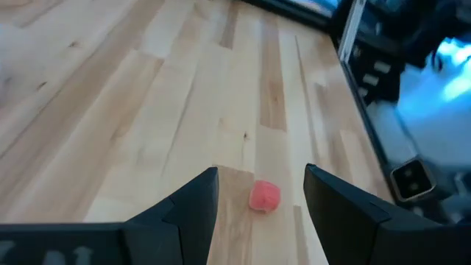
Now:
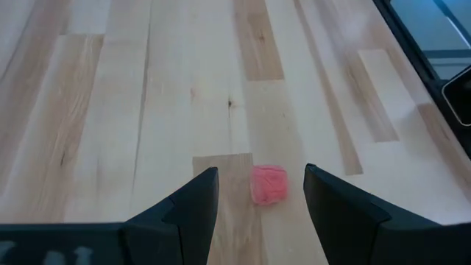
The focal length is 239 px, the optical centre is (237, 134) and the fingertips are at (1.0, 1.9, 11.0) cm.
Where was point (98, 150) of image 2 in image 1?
[143, 137]
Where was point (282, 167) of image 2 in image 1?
[276, 185]
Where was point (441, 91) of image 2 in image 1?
[390, 173]
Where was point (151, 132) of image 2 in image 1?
[184, 138]
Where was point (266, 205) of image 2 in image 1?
[257, 213]
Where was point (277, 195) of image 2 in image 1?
[269, 204]
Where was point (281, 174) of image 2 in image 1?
[275, 190]
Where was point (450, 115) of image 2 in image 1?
[394, 192]
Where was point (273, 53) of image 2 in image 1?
[282, 112]
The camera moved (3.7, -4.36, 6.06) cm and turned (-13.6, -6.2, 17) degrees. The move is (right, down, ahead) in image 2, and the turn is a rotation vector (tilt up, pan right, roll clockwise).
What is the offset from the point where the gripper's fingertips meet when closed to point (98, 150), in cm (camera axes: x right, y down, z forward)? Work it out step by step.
Match in image 1: (143, 137)
Lens distortion: small
Without the rotation = (143, 137) rotated by (13.6, 6.2, -17) degrees = (167, 104)
Shift in x = 167 - 98 = 69 px
Pixels from centre = 167 - 237 = -70 px
Depth = (focal length * move right - pixels from centre * move ahead) / shift = (239 * 3.7 - (-70) * 6.06) / 69 = (884.3 - (-424.2)) / 69 = 1308.5 / 69 = 19.0 cm
Right of the camera = (x - centre x) * depth / focal length = (98 - 237) * 19.0 / 239 = -11.1 cm
Down from the camera = (y - centre y) * depth / focal length = (150 - 134) * 19.0 / 239 = 1.3 cm
Offset = (right, down, depth) - fingertips = (-11.1, 1.3, 19.0) - (1.0, 1.9, 11.0) = (-12.1, -0.6, 8.0) cm
Between the fingers? no
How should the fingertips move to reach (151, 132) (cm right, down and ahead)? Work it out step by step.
Match in image 1: (184, 138)
Lens distortion: small
Without the rotation = (184, 138) rotated by (13.6, 6.2, -17) degrees = (205, 93)
Shift in x = 205 - 151 = 54 px
Pixels from centre = 205 - 237 = -32 px
Depth = (focal length * move right - pixels from centre * move ahead) / shift = (239 * 3.7 - (-32) * 6.06) / 54 = (884.3 - (-193.92)) / 54 = 1078.22 / 54 = 20.0 cm
Right of the camera = (x - centre x) * depth / focal length = (151 - 237) * 20.0 / 239 = -7.2 cm
Down from the camera = (y - centre y) * depth / focal length = (132 - 134) * 20.0 / 239 = -0.2 cm
Offset = (right, down, depth) - fingertips = (-7.2, -0.2, 20.0) - (1.0, 1.9, 11.0) = (-8.2, -2.1, 9.0) cm
Between the fingers? no
